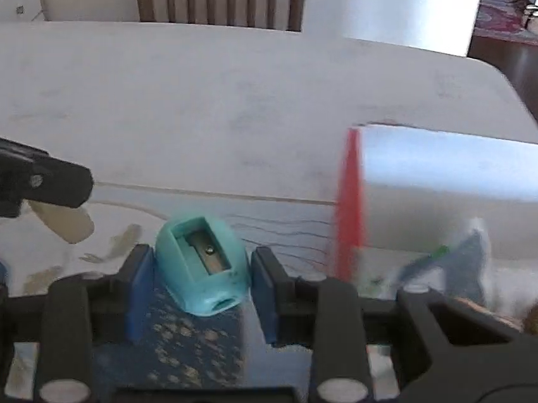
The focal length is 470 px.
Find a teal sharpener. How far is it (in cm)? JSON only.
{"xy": [199, 256], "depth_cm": 14.1}
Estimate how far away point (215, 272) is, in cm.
13.8
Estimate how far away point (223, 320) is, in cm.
29.4
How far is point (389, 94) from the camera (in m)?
0.482
